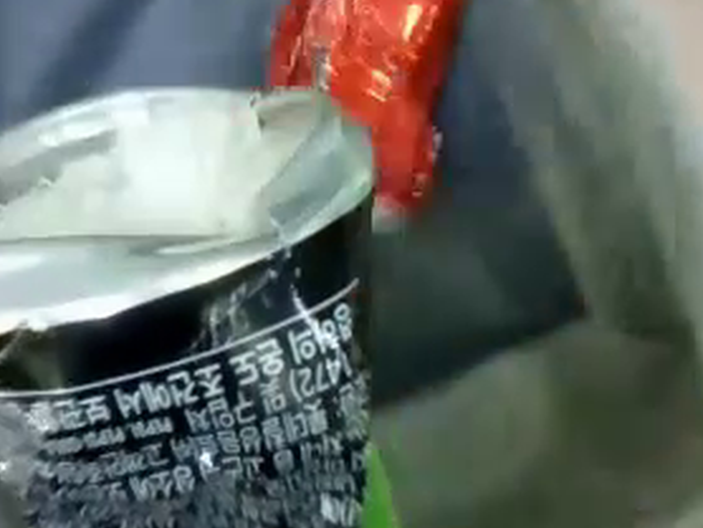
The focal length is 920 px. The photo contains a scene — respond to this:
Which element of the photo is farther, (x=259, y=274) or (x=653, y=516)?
(x=653, y=516)

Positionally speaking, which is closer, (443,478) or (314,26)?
(314,26)

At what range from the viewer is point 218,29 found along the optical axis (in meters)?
0.29

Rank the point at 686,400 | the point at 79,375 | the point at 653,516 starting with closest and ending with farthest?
1. the point at 79,375
2. the point at 653,516
3. the point at 686,400

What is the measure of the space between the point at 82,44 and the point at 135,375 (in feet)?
0.77

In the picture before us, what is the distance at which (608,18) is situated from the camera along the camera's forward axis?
0.680 ft

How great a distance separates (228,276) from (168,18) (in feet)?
0.75

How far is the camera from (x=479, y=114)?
285mm

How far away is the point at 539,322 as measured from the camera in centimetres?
28.9

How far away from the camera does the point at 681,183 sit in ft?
0.69

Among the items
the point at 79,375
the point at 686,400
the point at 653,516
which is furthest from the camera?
the point at 686,400

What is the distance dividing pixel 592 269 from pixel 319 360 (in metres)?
0.21

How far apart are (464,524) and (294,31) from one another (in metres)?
0.16

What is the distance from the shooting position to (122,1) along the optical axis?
0.29 meters

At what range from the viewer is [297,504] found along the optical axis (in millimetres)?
102

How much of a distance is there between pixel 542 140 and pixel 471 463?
0.10m

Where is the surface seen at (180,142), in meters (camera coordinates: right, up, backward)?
(-0.018, 0.013, -0.098)

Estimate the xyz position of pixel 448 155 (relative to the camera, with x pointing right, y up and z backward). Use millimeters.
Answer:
(31, 34, -288)

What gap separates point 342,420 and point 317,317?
1.7cm

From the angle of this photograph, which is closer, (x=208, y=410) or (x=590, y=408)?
(x=208, y=410)

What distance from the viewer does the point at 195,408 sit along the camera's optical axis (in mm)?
88

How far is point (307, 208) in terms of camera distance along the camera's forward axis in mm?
88

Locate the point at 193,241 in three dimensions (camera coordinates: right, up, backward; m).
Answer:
(-0.015, 0.002, -0.085)
